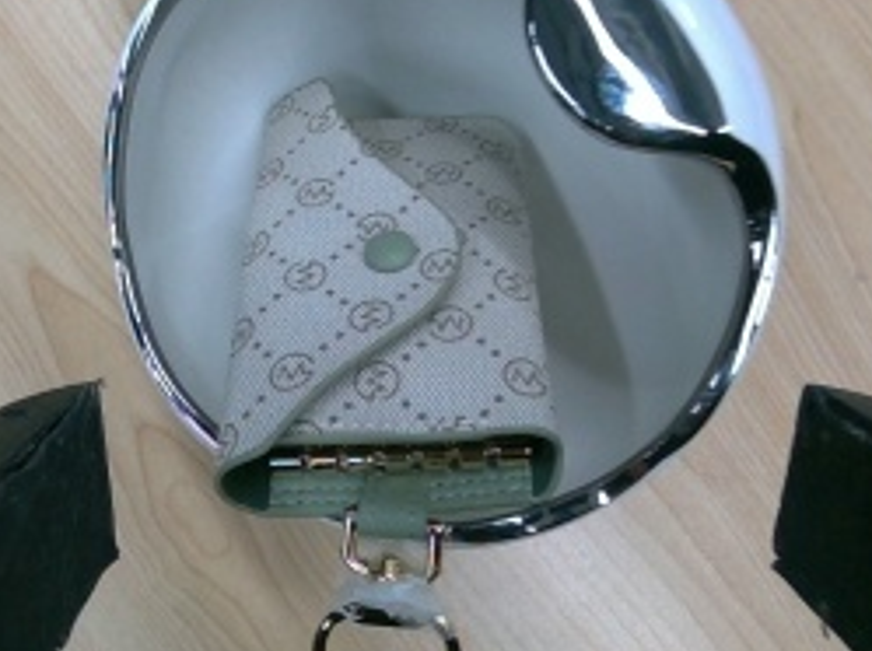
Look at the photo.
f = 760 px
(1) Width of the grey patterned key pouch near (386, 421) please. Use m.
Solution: 0.060 metres
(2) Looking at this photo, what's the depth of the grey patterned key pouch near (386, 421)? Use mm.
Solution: 136 millimetres
